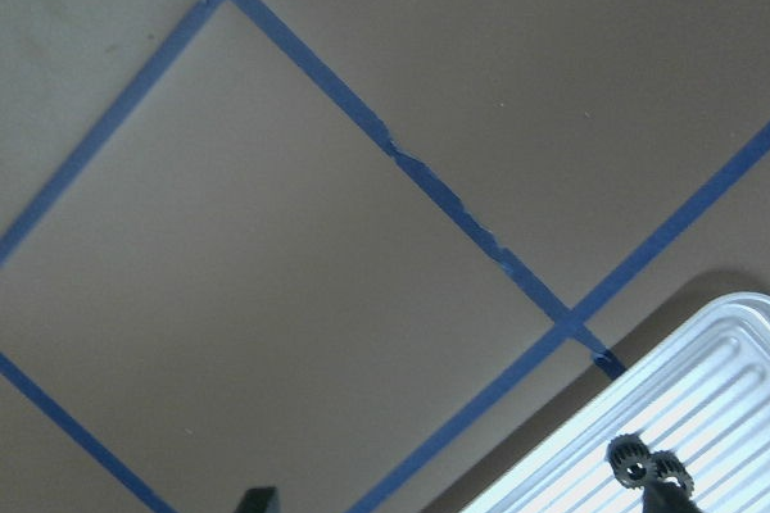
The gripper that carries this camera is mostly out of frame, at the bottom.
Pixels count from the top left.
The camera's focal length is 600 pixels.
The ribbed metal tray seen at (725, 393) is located 8 inches from the end effector's fingertips.
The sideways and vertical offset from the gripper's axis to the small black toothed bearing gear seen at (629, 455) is 4 inches to the right and 2 inches down.
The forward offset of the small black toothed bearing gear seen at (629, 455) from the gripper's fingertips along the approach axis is 5 inches.
